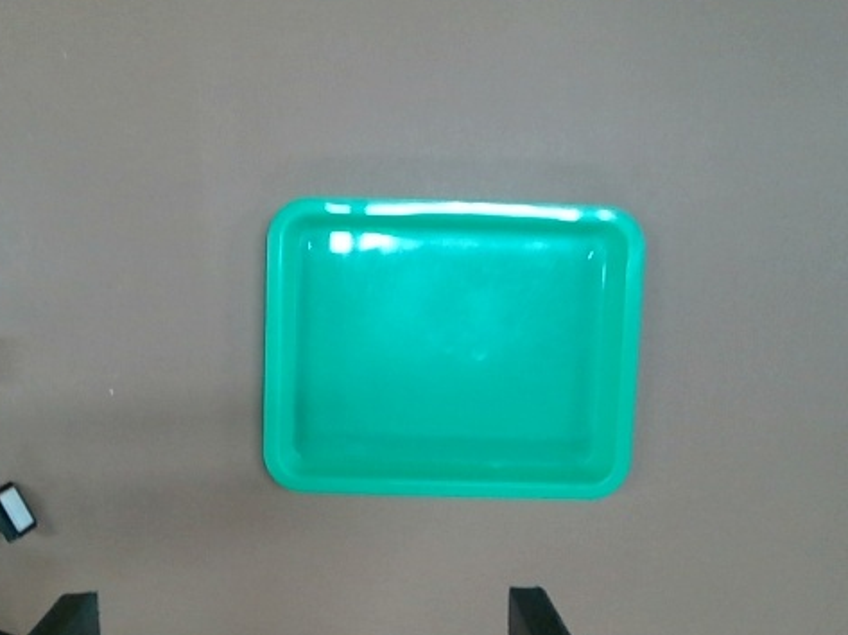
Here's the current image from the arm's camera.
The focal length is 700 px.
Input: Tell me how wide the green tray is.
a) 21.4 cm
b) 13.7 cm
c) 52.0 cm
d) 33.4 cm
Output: d)
